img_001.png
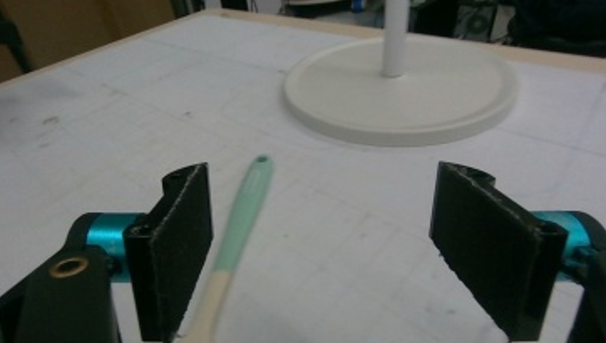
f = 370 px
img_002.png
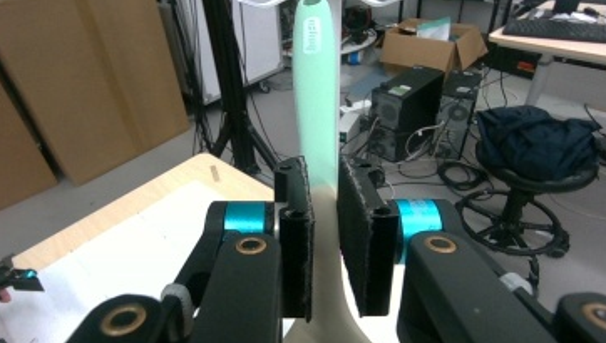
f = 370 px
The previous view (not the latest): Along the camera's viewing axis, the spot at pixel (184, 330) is 6.8 inches out.
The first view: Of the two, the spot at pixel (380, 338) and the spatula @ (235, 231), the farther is the spatula @ (235, 231).
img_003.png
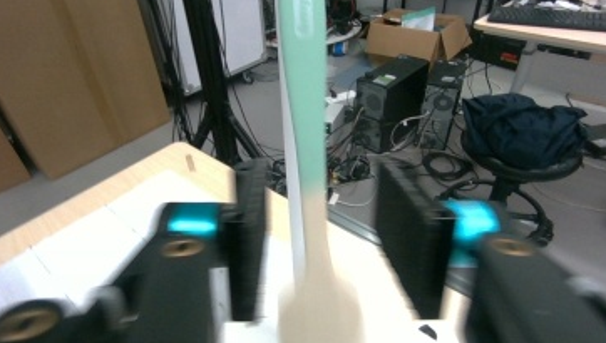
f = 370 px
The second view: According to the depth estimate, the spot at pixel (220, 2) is 52.0 inches from the camera.
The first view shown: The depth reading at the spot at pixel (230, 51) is 19.1 inches.
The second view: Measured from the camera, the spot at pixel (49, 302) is 20.8 inches away.
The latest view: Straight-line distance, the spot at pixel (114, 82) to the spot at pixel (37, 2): 18.7 inches.
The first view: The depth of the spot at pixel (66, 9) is 60.7 inches.
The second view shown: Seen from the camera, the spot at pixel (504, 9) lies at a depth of 97.3 inches.
